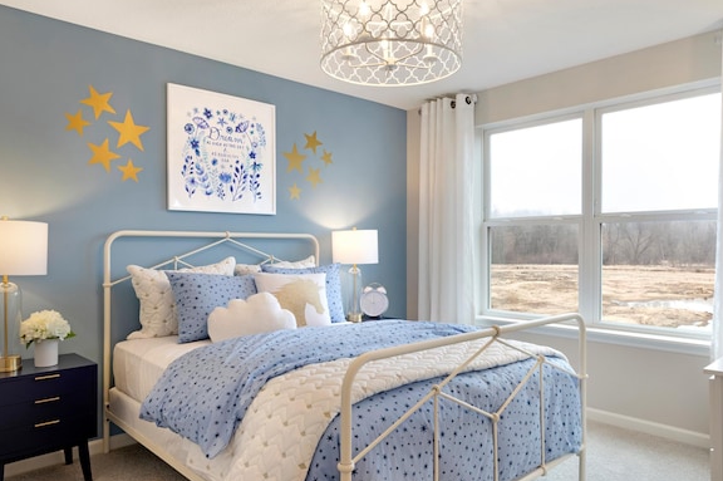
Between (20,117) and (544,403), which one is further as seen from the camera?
(20,117)

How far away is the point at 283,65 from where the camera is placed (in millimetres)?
3620

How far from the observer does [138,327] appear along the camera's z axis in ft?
10.3

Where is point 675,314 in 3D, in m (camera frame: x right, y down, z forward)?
(1.96, 0.46, 3.40)

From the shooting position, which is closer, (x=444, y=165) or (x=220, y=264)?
(x=220, y=264)

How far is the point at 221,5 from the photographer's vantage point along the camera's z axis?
2.74m

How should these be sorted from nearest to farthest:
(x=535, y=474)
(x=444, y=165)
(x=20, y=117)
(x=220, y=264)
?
(x=535, y=474), (x=20, y=117), (x=220, y=264), (x=444, y=165)

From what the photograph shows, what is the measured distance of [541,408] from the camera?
2.23 metres

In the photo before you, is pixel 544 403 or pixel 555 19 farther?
pixel 555 19

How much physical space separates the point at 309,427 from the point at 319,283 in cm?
167

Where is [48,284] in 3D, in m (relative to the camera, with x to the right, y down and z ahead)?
(-1.64, 0.23, 2.82)

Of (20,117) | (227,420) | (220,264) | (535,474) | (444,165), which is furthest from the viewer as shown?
(444,165)

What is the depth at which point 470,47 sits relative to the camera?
10.9 feet

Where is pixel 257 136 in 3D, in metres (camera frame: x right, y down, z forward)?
(-0.70, -0.71, 3.69)

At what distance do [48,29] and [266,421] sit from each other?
7.96 feet

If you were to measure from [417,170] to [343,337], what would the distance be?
2531mm

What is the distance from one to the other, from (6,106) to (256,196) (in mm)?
1479

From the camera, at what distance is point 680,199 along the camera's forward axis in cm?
339

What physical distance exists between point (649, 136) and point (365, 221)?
2096mm

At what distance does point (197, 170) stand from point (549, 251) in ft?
8.32

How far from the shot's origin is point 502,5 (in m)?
2.75

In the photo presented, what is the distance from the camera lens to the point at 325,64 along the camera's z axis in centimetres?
357

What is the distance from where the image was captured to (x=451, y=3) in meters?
2.47
